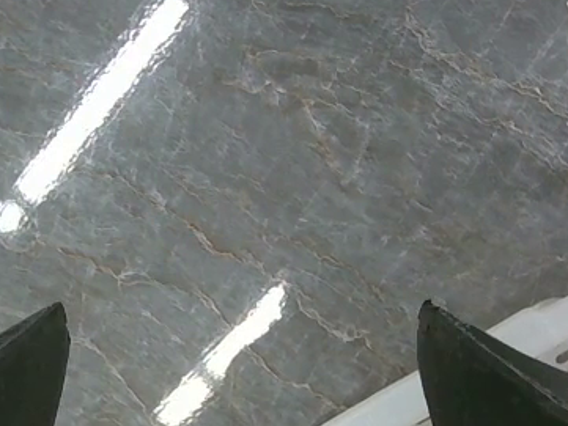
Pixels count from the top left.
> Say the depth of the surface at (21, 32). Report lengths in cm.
32.1 cm, roughly.
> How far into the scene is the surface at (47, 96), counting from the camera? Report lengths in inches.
12.8 in, roughly.
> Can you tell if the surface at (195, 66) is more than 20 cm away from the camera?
yes
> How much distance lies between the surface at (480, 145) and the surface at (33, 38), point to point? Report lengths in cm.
Best guess: 23.7 cm.
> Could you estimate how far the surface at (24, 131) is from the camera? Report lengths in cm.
It's 32.8 cm away.
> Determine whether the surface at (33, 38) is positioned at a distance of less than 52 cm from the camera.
yes
